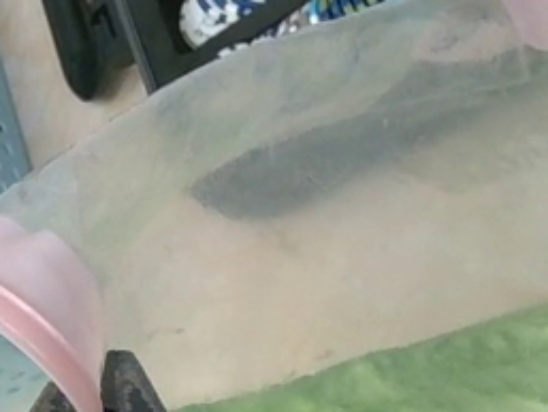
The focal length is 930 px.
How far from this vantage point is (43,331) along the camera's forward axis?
0.112 meters

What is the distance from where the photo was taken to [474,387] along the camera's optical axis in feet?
0.793

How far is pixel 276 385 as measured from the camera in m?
0.232

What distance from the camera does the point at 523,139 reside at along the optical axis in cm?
25.4

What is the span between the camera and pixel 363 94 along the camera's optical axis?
0.754 feet

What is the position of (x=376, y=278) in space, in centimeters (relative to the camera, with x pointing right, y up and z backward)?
(2.5, -1.8, -23.9)

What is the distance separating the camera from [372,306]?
0.240m

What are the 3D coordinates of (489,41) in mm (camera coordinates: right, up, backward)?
(54, 42, -249)

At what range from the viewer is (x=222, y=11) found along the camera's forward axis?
1.278ft

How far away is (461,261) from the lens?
0.249 m

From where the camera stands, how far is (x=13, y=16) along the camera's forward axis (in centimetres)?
51.0

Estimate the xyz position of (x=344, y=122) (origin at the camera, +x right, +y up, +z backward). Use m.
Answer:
(0.016, 0.020, -0.227)
